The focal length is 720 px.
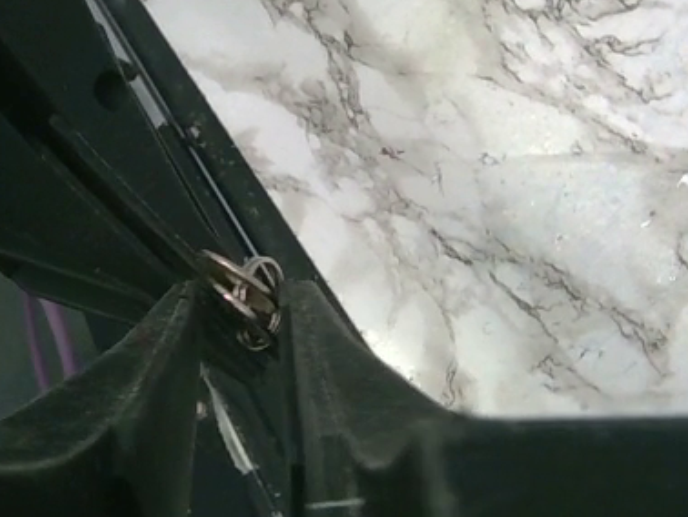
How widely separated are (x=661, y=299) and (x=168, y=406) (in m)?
0.293

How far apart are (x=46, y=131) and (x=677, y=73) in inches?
12.86

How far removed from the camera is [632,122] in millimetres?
370

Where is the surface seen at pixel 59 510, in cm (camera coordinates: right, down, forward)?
(-2.3, 2.0, 5.7)

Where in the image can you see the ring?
[241,279]

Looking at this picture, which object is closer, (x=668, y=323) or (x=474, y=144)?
(x=668, y=323)

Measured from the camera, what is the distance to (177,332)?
0.117 meters

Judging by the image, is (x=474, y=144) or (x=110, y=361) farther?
(x=474, y=144)

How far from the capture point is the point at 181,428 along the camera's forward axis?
12.2cm

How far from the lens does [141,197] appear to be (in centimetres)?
15.5

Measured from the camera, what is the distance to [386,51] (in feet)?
1.448

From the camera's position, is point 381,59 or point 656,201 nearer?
point 656,201

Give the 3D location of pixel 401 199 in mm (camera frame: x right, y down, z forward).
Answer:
(32, -34, 412)

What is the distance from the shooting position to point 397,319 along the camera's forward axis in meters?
0.395

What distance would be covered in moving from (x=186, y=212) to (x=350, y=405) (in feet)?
0.296

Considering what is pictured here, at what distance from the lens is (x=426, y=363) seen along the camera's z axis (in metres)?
0.383

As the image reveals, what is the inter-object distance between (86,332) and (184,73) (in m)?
0.199

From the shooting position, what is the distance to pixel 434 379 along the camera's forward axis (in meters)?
0.379
